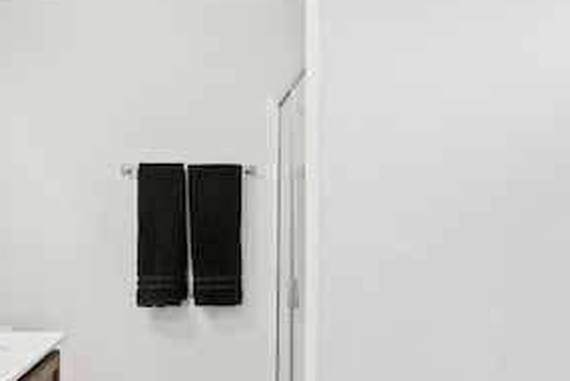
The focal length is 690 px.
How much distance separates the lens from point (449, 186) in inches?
75.8

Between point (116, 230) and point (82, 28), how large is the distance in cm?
96

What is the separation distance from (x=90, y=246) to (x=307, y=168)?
5.04 feet

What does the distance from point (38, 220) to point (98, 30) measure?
3.07ft

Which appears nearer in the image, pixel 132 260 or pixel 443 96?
pixel 443 96

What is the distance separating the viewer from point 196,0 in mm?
3283

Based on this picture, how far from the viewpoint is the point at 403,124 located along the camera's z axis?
191 centimetres

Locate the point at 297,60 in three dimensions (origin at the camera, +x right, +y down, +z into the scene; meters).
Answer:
(0.05, -0.60, 3.34)

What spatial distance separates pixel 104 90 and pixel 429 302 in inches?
76.6

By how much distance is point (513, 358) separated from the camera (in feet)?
6.33

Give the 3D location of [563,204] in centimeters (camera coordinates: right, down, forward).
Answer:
(73, 4, 197)

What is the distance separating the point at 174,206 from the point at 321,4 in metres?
1.49

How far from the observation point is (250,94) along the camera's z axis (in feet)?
10.8

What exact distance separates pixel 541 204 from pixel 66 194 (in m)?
2.07

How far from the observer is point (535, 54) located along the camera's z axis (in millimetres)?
1987

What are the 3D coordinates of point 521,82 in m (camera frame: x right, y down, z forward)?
(0.62, -0.28, 1.97)

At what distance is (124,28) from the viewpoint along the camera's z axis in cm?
323

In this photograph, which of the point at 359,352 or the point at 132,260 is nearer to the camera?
the point at 359,352

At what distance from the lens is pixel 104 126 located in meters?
3.19

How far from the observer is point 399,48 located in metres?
1.92

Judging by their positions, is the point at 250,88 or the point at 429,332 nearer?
the point at 429,332
